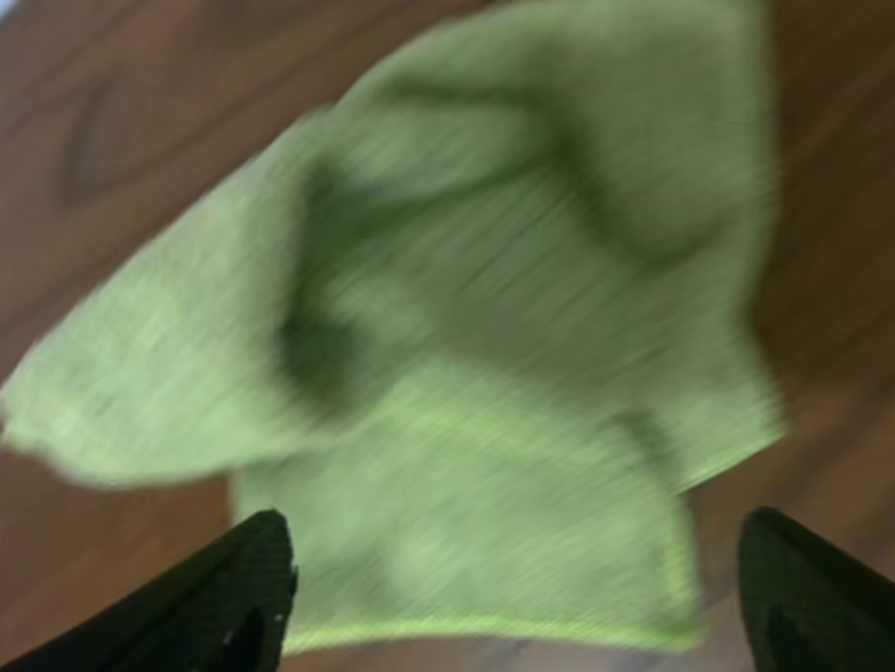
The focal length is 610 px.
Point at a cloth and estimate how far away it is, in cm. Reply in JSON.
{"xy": [424, 333], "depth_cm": 16.6}
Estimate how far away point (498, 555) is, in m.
0.174
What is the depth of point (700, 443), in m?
0.159
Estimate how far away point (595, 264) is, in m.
0.165
